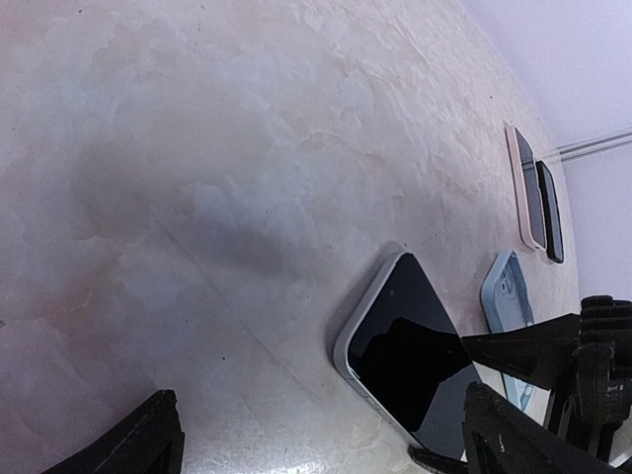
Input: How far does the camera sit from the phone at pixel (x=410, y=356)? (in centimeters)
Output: The phone at pixel (x=410, y=356) sits about 16.4 cm away.
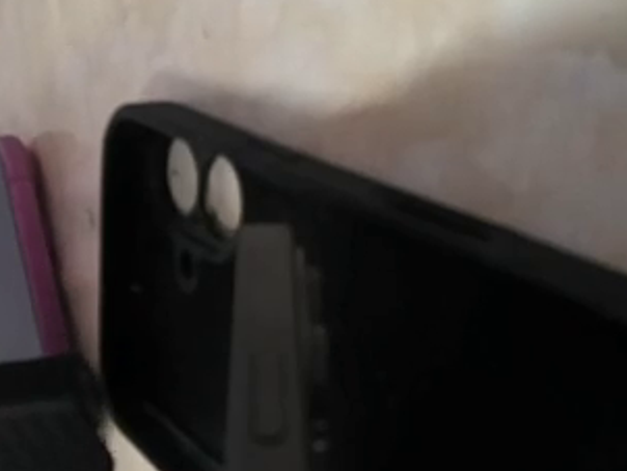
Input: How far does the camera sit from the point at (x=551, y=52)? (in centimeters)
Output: The point at (x=551, y=52) sits about 14.0 cm away.
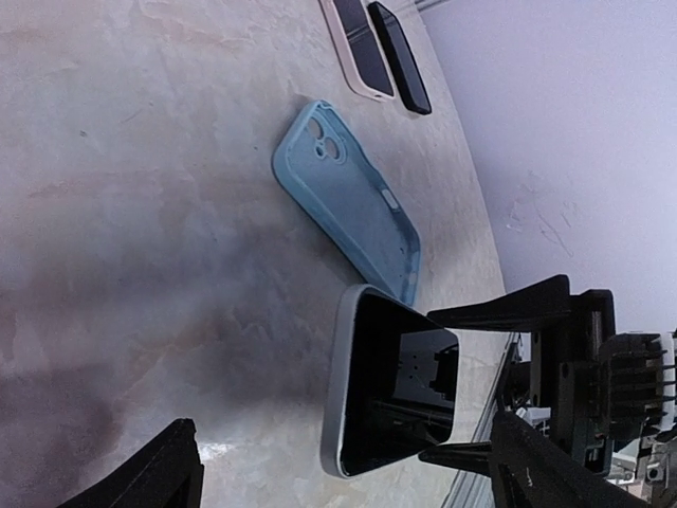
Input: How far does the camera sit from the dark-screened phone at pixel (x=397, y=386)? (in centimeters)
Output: The dark-screened phone at pixel (x=397, y=386) sits about 14.4 cm away.
